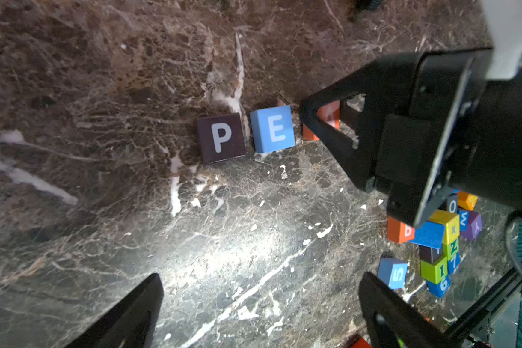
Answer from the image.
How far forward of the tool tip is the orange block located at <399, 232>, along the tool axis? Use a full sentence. To be level with the orange block located at <399, 232>, the gripper must still advance 11.6 centimeters.
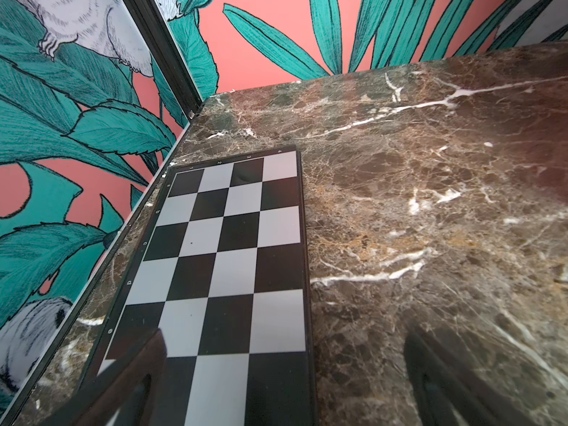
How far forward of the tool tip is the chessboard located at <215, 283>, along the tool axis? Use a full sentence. To be level with the chessboard located at <215, 283>, the gripper must still advance 6.4 centimeters.
